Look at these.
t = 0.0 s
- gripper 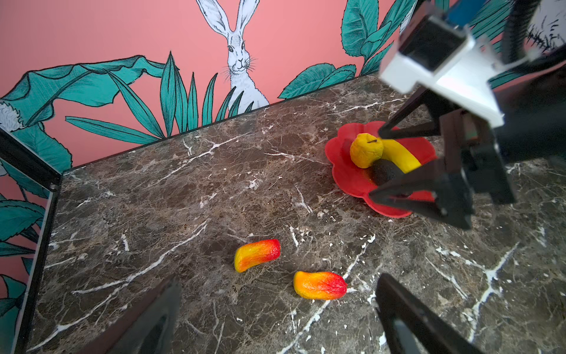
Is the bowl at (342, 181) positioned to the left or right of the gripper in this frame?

right

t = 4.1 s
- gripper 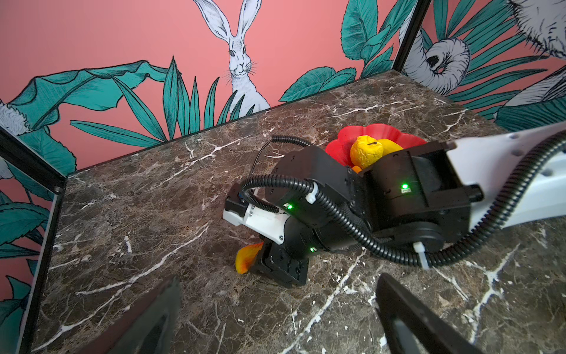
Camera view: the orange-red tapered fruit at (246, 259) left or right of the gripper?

left

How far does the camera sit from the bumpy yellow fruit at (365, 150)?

about 43.3 cm

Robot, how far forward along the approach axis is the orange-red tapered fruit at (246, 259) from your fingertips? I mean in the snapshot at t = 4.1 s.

about 17.0 cm

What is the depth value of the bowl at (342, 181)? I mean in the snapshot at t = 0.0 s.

about 42.7 cm

